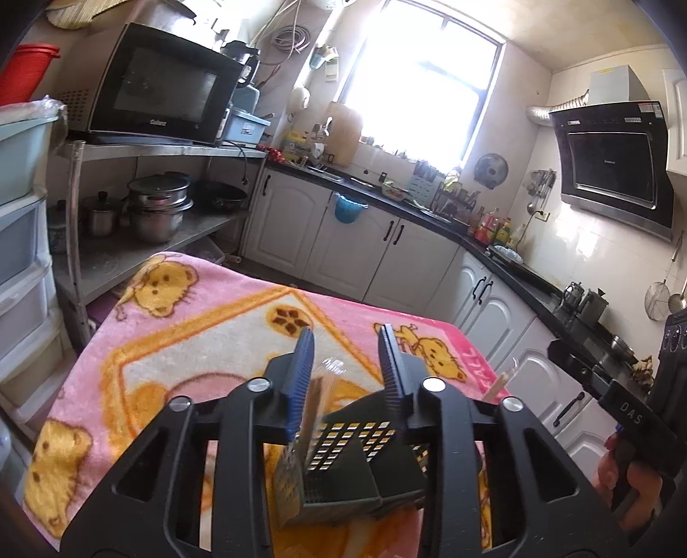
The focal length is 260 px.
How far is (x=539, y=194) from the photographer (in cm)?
150.1

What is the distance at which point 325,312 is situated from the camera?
0.54 meters

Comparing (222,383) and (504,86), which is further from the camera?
(504,86)

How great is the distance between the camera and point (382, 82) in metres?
1.70

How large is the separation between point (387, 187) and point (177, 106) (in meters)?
1.47

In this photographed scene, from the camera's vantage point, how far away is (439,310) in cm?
149.4

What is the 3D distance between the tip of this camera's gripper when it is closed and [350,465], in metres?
0.14

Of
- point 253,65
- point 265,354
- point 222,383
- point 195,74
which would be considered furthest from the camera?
point 253,65

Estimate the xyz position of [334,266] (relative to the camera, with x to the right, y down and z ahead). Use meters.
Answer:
(-0.049, -0.044, 1.592)

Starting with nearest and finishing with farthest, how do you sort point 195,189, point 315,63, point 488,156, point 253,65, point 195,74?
point 195,74 < point 253,65 < point 195,189 < point 315,63 < point 488,156

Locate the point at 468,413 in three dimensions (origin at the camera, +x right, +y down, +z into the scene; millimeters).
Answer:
(35, 39, 60)

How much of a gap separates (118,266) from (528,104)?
112.28 inches

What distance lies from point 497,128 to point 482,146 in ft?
0.78

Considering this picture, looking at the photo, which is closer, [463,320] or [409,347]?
[409,347]

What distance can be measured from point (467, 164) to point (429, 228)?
2.725 ft

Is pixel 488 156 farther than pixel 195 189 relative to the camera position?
Yes

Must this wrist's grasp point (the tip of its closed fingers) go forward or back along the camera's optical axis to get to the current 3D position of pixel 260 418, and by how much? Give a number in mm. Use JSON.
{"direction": "back", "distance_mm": 65}

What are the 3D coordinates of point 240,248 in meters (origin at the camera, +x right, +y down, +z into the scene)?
(-0.625, -0.155, 1.534)

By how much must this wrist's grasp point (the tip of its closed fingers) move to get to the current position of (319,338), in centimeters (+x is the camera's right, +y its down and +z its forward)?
(-4.2, 7.9, 32.8)

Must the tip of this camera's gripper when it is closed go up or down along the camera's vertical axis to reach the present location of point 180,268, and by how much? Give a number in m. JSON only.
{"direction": "up", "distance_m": 0.045}

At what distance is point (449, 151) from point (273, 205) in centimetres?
144.8

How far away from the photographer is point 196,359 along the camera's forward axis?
0.31m

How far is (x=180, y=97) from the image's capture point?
0.45m

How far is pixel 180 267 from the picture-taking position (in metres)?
0.45

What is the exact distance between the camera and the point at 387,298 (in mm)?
1647

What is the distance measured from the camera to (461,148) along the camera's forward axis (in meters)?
1.84

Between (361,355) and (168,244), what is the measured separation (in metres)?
0.76
